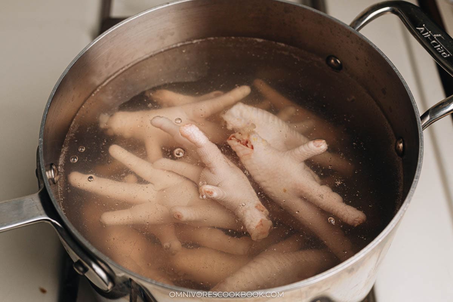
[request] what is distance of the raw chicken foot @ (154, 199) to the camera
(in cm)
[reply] Approximately 43 centimeters.
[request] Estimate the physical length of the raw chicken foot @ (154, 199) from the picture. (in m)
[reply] It's about 0.11 meters long.
